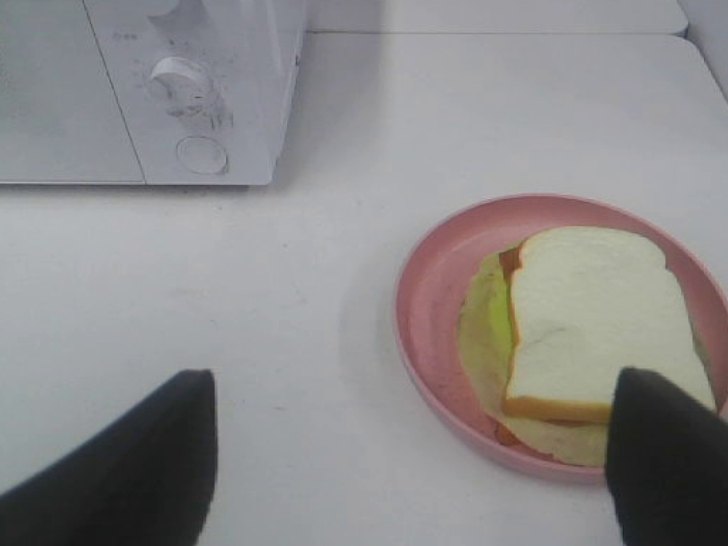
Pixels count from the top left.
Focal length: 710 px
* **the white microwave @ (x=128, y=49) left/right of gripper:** Left.
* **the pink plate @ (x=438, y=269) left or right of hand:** Right.
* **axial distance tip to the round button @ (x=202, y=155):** 398 mm.
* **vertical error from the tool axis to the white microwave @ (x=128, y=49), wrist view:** 22 mm up.
